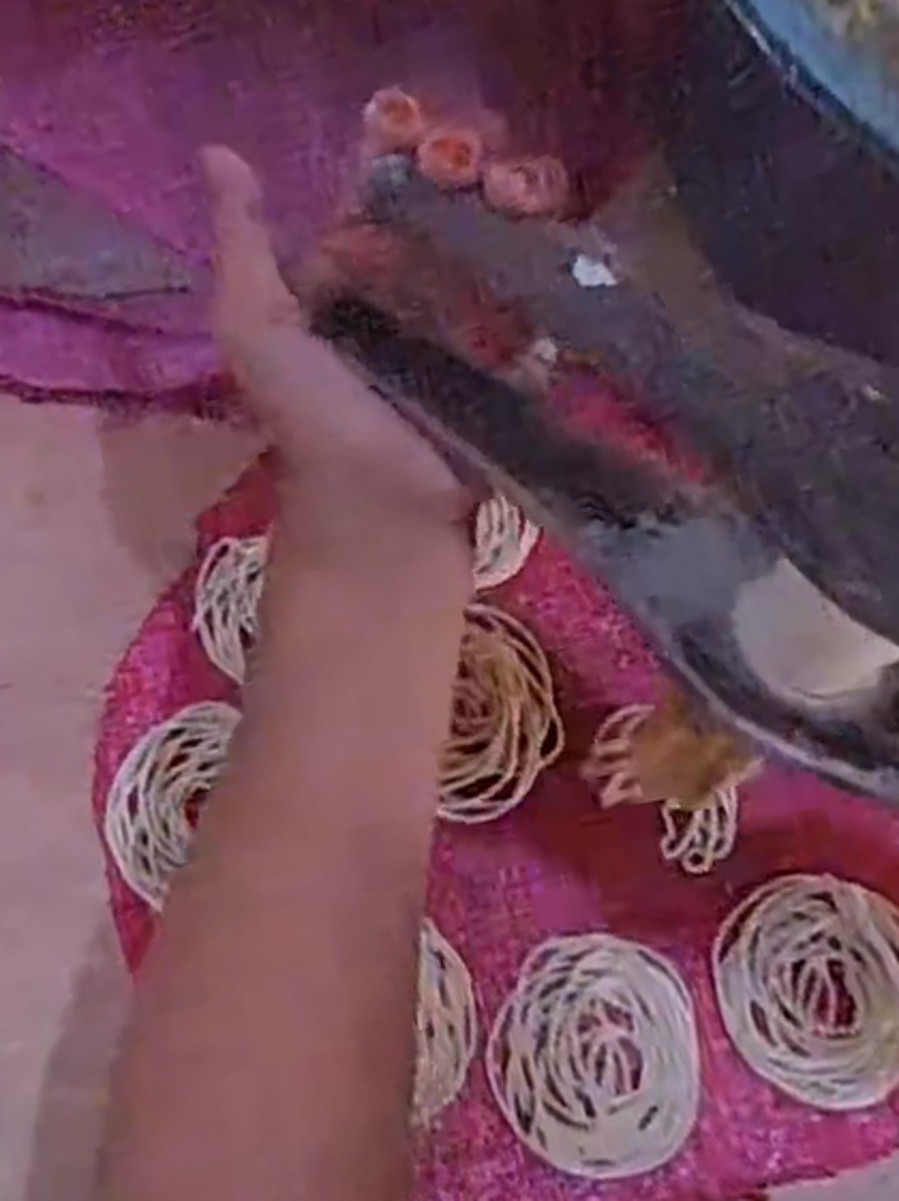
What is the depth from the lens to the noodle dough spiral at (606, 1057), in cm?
43.0
